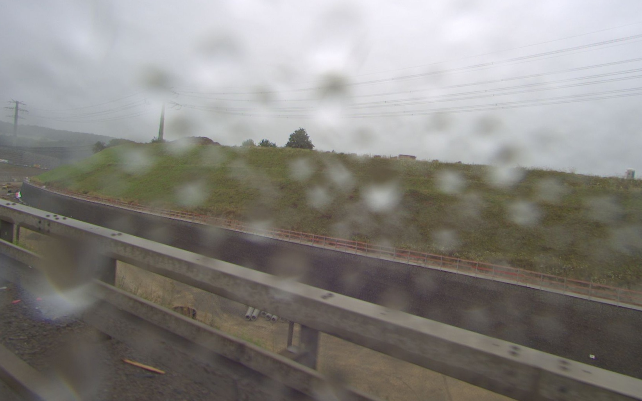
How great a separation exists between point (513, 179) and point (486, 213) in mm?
11526

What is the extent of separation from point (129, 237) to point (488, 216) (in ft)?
214

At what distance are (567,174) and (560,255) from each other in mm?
18962

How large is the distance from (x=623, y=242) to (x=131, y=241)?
252 ft

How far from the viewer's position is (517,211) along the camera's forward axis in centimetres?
4392

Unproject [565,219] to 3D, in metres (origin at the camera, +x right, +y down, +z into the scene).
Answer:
(26.52, 1.99, 40.56)

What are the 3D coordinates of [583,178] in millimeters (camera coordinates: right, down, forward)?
(34320, -2745, 48668)

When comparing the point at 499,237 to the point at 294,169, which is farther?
the point at 294,169

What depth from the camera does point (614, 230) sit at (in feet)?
122

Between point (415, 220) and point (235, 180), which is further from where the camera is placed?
point (235, 180)

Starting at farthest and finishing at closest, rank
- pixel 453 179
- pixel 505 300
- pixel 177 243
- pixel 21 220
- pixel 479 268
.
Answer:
1. pixel 177 243
2. pixel 453 179
3. pixel 479 268
4. pixel 505 300
5. pixel 21 220

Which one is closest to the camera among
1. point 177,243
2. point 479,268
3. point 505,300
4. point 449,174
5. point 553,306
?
point 553,306

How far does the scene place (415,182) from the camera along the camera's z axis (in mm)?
56030

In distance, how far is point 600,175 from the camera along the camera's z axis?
47372 millimetres

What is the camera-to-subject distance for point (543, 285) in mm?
32438

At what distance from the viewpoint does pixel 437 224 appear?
4608cm

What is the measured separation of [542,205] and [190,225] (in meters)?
51.5

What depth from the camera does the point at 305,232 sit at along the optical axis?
48.9 metres

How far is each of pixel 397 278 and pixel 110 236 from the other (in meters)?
66.0

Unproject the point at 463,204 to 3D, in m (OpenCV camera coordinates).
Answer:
(18.13, 0.43, 48.12)

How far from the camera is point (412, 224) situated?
47.4 meters

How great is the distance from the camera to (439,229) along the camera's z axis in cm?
4506

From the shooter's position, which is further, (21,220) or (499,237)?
(499,237)
